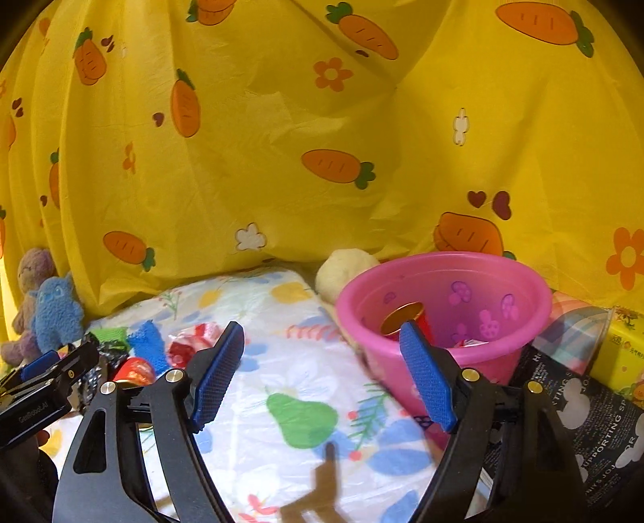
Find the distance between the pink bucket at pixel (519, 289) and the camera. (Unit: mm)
232 mm
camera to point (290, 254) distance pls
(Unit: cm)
55 cm
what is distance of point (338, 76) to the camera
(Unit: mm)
427 mm
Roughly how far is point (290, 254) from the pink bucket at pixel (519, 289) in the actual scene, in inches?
17 in
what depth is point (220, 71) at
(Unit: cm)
41 cm
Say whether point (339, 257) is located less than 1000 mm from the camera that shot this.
yep
